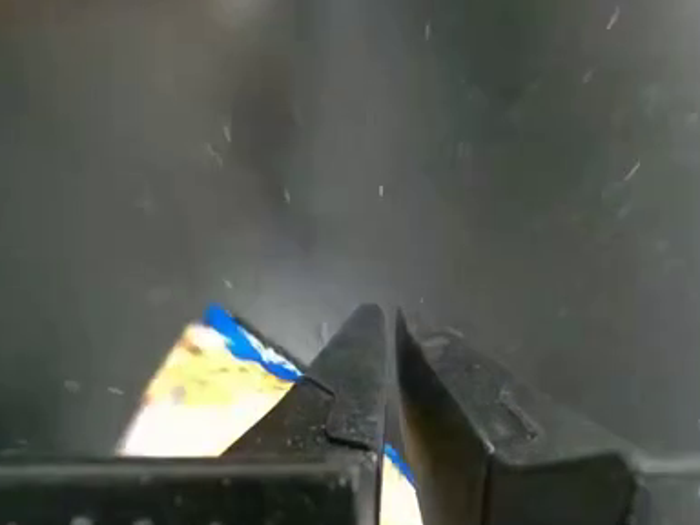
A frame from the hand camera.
Of pixel (431, 412) and pixel (627, 46), the one nearer the lens is pixel (431, 412).
Measured point to point, pixel (649, 35) and pixel (627, 46) are 1.0 centimeters apart.
Between pixel (330, 48) and pixel (283, 445), the one lying at greater depth is pixel (330, 48).
Between pixel (236, 489) and pixel (135, 135), the nearer to the camera turns out to be pixel (236, 489).
